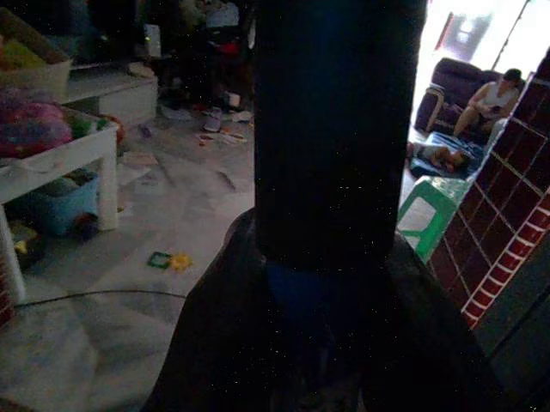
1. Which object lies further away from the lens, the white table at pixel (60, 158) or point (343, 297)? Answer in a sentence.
The white table at pixel (60, 158) is further away.
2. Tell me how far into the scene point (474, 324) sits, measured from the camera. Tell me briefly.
Looks like 0.440 m.
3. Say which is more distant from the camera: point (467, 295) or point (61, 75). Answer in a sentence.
Point (61, 75) is further away.
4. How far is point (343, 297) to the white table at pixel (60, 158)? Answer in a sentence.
It comes to 1.026 m.
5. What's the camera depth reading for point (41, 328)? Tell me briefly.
0.876 m, roughly.
